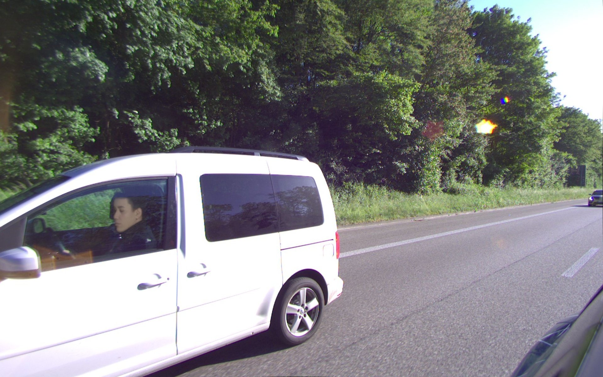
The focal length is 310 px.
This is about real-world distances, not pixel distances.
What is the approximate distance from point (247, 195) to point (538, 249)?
26.1 ft

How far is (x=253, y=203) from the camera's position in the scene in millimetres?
2760

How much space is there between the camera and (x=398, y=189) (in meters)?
19.7

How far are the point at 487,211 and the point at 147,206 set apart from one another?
20324 millimetres

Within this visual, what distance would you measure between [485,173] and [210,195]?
33665 mm

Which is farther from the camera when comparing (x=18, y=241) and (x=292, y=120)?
(x=292, y=120)

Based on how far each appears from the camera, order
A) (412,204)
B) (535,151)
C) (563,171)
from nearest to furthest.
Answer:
(412,204), (535,151), (563,171)

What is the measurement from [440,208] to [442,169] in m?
10.7

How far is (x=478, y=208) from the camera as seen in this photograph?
1997 centimetres

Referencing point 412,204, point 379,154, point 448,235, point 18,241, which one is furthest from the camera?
point 379,154

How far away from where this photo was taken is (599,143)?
64.9 m

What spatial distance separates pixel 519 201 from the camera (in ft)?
84.7

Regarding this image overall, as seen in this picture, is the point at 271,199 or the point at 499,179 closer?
the point at 271,199

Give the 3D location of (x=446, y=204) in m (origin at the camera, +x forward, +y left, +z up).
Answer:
(19.38, -9.29, -1.16)

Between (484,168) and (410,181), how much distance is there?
14.7 m

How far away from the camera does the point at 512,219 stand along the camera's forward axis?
1436 centimetres

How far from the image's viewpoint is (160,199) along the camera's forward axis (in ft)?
7.57

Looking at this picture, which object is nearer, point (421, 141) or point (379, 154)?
point (379, 154)

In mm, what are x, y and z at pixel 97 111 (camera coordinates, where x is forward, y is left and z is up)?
(9881, 6332, 2233)

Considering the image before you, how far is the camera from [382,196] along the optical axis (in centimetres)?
1809

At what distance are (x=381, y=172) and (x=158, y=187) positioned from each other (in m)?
17.9

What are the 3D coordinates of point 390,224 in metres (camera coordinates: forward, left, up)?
(12.08, -3.61, -1.46)

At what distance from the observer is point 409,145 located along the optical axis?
19.8m
